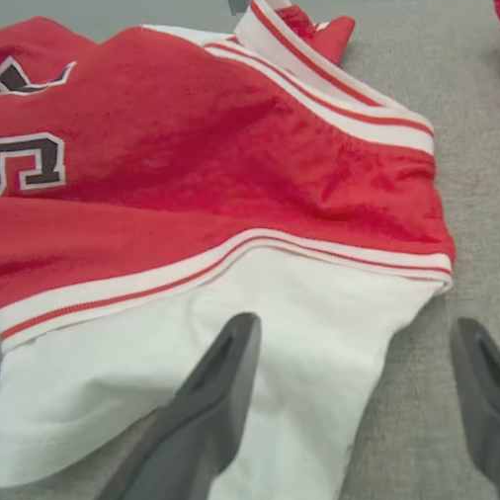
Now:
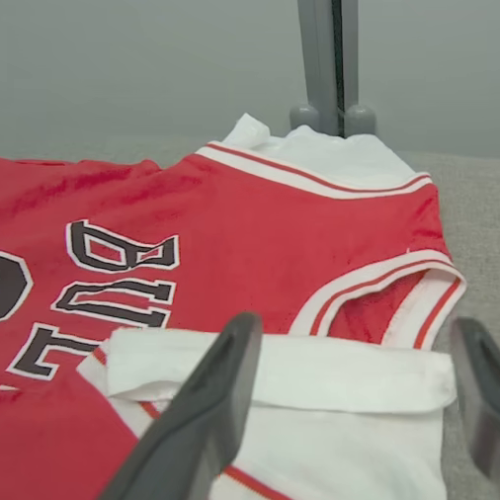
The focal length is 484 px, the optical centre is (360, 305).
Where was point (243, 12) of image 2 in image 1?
out of view
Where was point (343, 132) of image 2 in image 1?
hidden
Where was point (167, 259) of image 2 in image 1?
hidden
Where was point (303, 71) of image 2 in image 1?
out of view
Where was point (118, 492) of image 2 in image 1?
on the gripper
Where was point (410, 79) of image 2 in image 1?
out of view
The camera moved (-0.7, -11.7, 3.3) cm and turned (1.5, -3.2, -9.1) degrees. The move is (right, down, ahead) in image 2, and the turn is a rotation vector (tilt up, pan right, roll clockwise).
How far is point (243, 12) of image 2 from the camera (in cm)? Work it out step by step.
Same point in image 1: out of view, so can't triangulate
Estimated depth ≈ 52.9 cm
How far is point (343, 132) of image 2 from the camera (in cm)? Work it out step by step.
Same point in image 1: hidden, so can't triangulate
Estimated depth ≈ 63.6 cm
